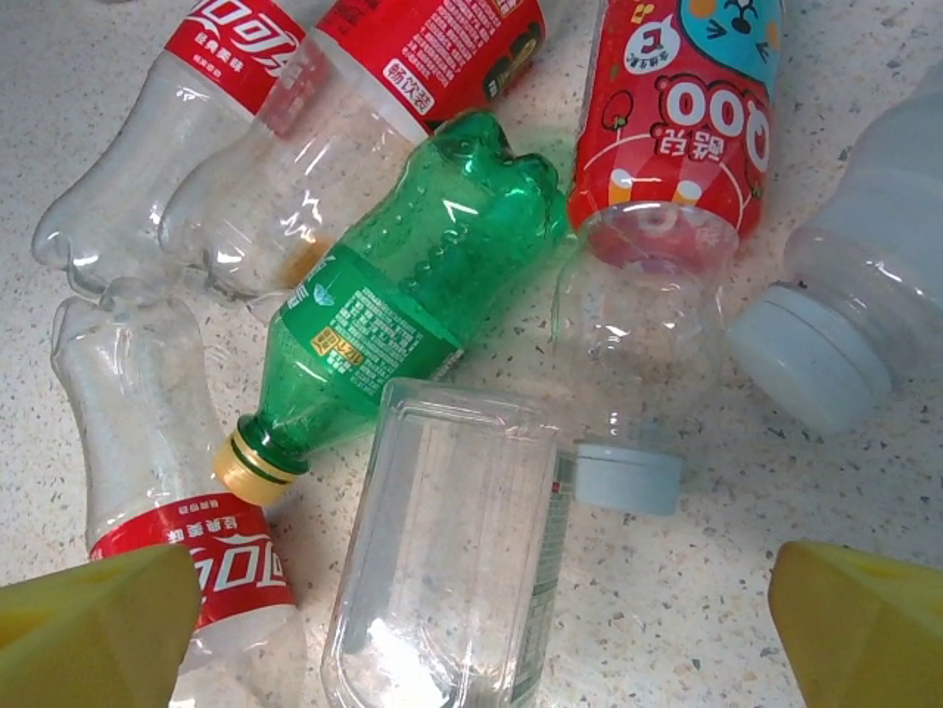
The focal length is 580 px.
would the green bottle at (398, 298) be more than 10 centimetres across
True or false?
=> false
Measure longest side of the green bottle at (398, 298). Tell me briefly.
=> At full length, the green bottle at (398, 298) measures close to 15.6 centimetres.
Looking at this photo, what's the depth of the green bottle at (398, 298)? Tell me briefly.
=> In this image, the depth of the green bottle at (398, 298) is roughly 18.7 centimetres.
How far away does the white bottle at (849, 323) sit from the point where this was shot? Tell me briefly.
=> The white bottle at (849, 323) lies at roughly 13.7 centimetres from the camera.
